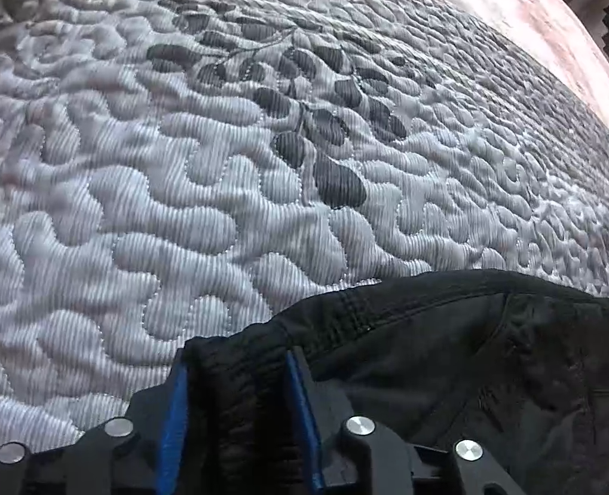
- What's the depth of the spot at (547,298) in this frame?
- 0.184 metres
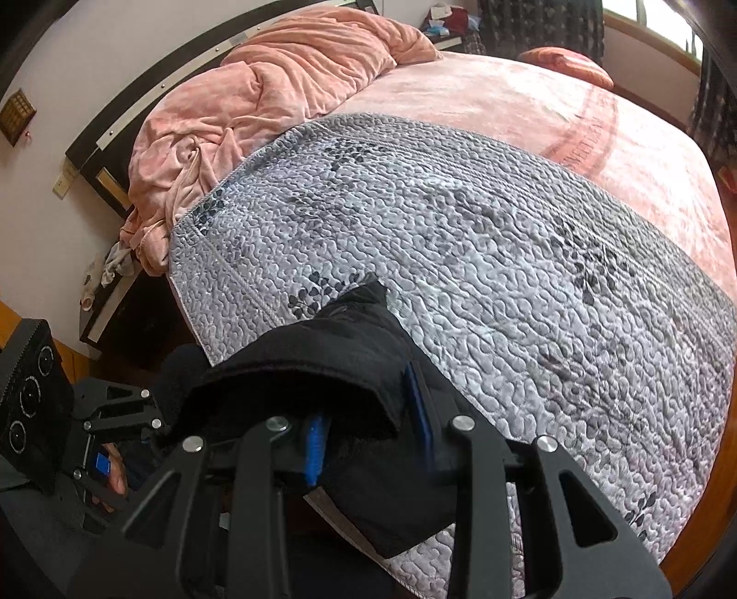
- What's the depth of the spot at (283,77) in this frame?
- 0.664 metres
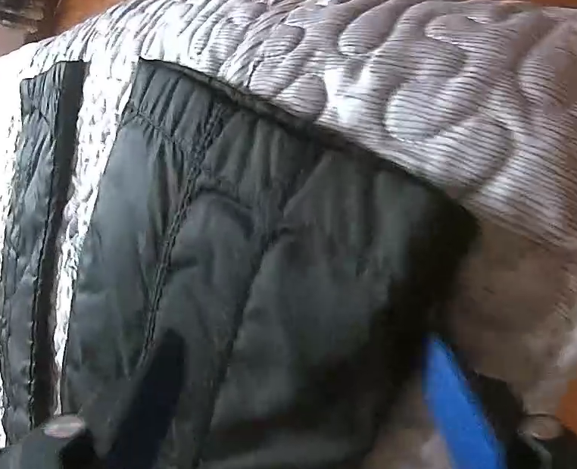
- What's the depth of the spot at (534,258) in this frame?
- 0.110 metres
